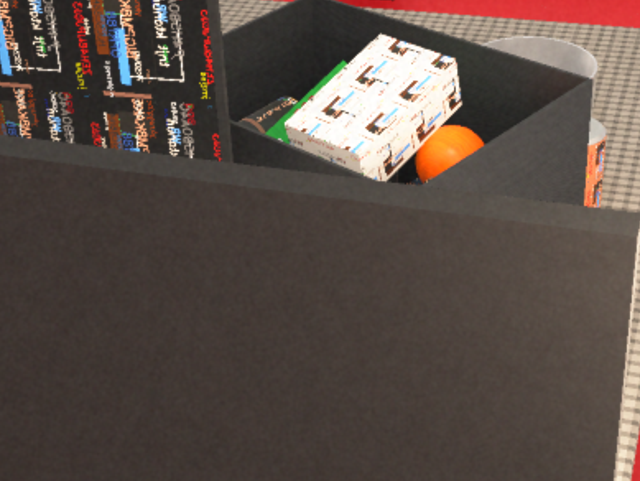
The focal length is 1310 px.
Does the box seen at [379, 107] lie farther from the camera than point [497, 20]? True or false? False
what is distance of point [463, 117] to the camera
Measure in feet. 5
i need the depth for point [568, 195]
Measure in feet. 5
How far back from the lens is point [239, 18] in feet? 7
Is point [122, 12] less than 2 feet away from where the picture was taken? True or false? False
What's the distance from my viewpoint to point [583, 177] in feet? 5
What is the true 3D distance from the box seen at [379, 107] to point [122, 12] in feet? 1
